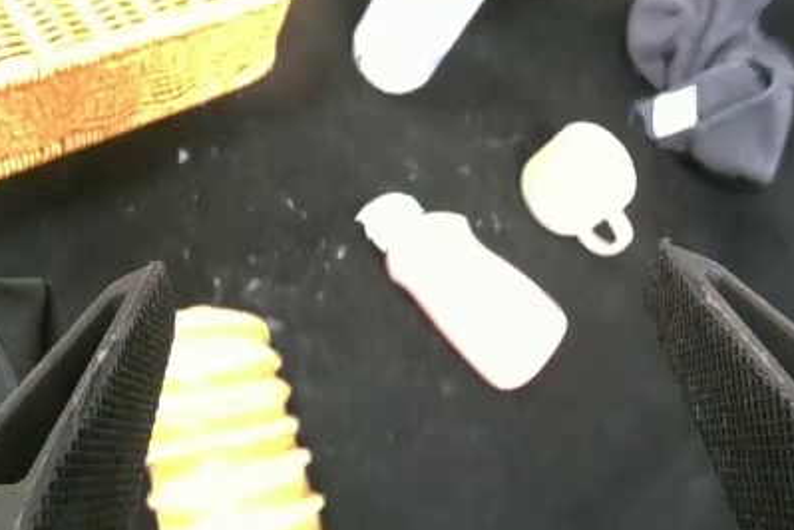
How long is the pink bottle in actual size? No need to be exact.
Roughly 12 cm.
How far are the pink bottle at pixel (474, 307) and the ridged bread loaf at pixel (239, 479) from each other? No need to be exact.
Best guess: 14 cm.
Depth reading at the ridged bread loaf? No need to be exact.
Its depth is about 24 cm.
